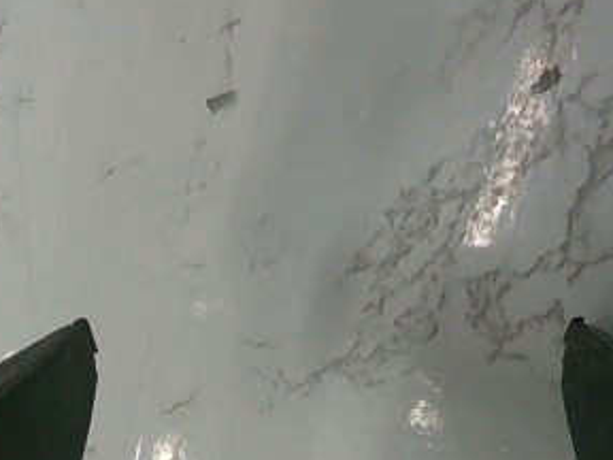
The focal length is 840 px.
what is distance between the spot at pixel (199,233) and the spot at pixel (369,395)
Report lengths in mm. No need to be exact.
57 mm
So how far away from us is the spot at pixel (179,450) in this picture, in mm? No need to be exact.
Roughly 211 mm from the viewpoint.
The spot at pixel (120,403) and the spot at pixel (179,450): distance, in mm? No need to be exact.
The distance is about 22 mm.
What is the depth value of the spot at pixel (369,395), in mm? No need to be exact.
178 mm.
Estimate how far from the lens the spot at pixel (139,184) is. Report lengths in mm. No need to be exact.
Depth: 210 mm.
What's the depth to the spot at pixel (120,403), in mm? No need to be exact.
Somewhere near 221 mm.
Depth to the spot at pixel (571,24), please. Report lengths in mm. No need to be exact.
Somewhere near 147 mm.
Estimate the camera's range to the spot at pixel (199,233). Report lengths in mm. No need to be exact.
About 200 mm.
